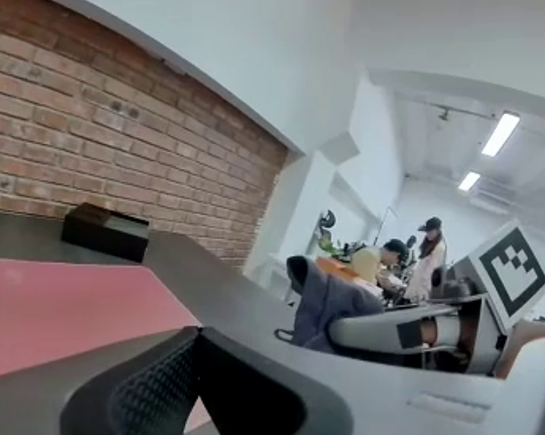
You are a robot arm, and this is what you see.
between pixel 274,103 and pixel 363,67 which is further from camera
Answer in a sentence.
Pixel 363,67 is the farther one.

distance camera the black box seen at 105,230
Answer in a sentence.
It's 53.5 cm away.

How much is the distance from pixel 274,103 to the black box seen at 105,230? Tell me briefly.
Looks like 96.1 cm.

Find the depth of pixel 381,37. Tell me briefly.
Somewhere near 144.5 cm.

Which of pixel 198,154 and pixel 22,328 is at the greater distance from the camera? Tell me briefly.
Pixel 198,154, I'd say.

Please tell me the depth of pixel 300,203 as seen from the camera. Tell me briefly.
156.4 cm from the camera.

